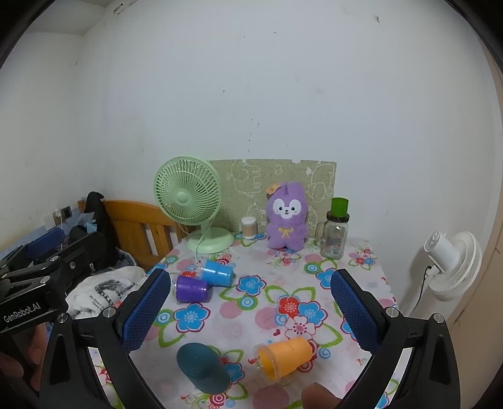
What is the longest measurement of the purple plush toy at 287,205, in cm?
21.7 cm.
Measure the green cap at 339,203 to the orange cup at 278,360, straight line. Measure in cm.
43.2 cm.
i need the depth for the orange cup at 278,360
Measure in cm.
22.5 cm.
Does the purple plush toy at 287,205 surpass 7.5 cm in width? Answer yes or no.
Yes.
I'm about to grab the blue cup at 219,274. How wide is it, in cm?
5.9 cm.
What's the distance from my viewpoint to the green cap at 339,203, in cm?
50.9 cm.
